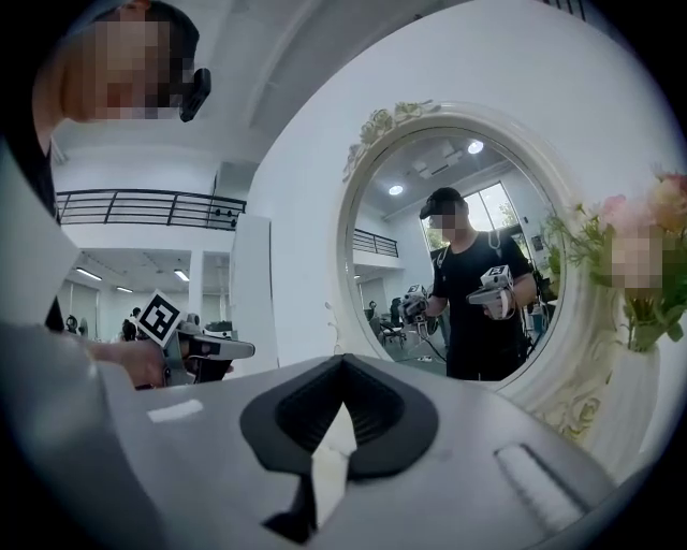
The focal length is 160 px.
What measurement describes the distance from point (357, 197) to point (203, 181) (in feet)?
15.534

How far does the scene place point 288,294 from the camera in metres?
0.849

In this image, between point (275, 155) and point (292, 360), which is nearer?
point (292, 360)

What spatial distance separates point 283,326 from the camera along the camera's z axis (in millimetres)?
917

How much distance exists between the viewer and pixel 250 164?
3519mm

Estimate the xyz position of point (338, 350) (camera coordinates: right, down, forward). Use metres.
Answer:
(-0.011, 0.223, 0.442)

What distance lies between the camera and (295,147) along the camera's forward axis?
3.003ft

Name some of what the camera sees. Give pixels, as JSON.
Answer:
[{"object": "mirror", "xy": [463, 247]}]

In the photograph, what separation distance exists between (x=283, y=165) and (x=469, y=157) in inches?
49.80

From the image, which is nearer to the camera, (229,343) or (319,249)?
(229,343)

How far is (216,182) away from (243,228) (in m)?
3.778

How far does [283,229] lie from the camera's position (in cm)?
94.6

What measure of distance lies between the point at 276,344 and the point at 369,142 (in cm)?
123.0

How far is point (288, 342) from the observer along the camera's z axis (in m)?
0.854

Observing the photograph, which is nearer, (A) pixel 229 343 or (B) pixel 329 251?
(A) pixel 229 343

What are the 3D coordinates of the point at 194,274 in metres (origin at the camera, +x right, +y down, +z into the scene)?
(-2.615, 0.011, 2.281)

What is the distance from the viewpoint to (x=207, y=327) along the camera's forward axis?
1.807 metres

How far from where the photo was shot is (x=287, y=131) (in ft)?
3.938
